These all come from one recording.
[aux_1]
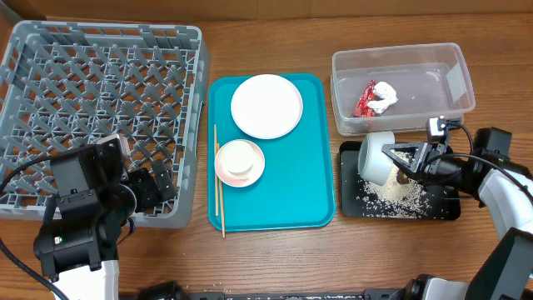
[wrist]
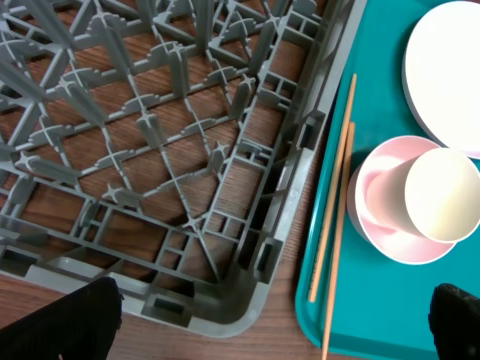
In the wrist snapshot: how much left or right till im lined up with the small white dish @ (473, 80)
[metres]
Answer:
Right by 0.234 metres
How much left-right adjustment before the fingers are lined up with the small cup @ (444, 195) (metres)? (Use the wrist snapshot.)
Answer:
Right by 0.138 metres
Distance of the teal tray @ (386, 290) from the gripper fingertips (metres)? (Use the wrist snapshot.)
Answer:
~0.277 metres
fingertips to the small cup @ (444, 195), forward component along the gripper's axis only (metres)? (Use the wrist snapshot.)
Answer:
~0.164 metres
